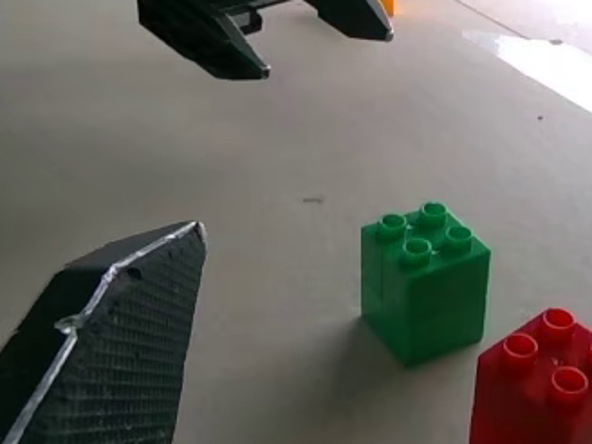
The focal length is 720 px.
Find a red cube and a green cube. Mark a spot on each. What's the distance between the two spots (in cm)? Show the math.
Red cube: pixel (558, 387), depth ≈ 16.9 cm
Green cube: pixel (423, 260), depth ≈ 21.9 cm
Gap across the image ≈ 3.8 cm
Depth gap = 21.9 - 16.9 = 5.0 cm
Distance = √(gap across the image² + depth gap²) = √(3.8² + 5.0²) = 6.3 cm
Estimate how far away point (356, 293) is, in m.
0.264
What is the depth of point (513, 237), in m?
0.293
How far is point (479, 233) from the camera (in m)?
0.294
